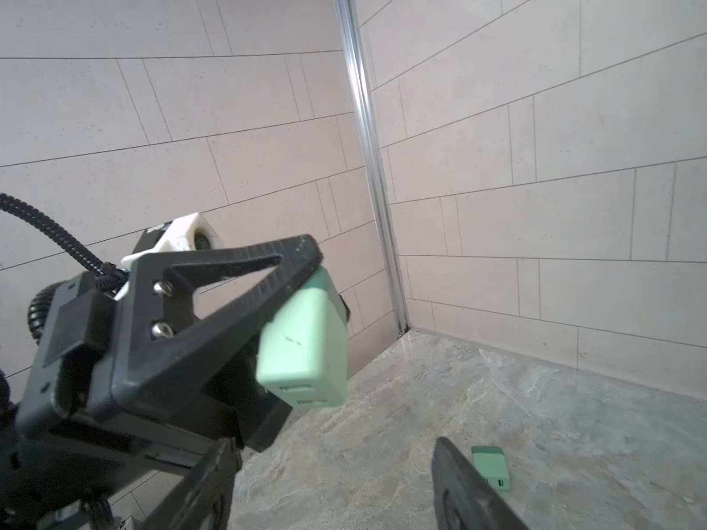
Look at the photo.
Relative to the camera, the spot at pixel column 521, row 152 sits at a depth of fifty-five centimetres.
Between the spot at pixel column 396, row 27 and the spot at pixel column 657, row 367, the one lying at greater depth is the spot at pixel column 396, row 27.
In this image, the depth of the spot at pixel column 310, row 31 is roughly sixty-three centimetres.
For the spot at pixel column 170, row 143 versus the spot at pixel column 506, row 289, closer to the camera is the spot at pixel column 170, row 143.
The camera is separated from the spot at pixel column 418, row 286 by eighty centimetres.
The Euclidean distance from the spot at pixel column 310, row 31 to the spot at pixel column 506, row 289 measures sixty-four centimetres.
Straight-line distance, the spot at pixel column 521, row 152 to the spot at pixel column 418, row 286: thirty-seven centimetres.
